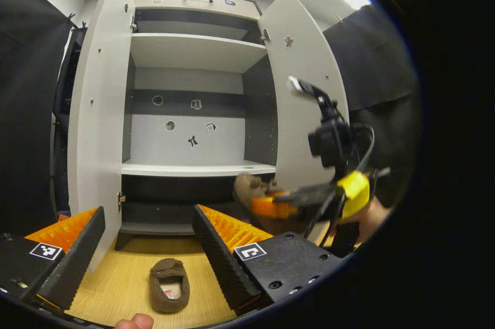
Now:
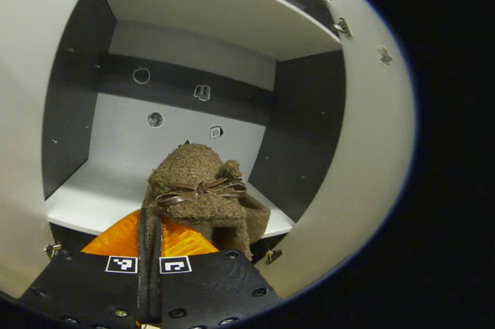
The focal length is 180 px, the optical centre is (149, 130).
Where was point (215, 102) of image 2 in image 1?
[207, 108]
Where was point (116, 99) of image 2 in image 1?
[144, 116]
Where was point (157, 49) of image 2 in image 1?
[163, 83]
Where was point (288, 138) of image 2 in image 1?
[258, 119]
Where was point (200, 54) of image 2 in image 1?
[190, 81]
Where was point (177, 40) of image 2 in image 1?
[174, 75]
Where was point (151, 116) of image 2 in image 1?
[167, 124]
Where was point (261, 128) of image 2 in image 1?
[242, 120]
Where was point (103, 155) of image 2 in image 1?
[140, 154]
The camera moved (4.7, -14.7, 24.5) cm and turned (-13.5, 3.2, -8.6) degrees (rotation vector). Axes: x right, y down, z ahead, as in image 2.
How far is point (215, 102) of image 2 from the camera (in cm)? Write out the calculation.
Match in image 1: (207, 108)
Lens distortion: too large to triangulate
Depth ≈ 43.7 cm
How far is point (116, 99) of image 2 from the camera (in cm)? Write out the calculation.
Match in image 1: (144, 116)
Lens distortion: too large to triangulate
Depth ≈ 44.1 cm
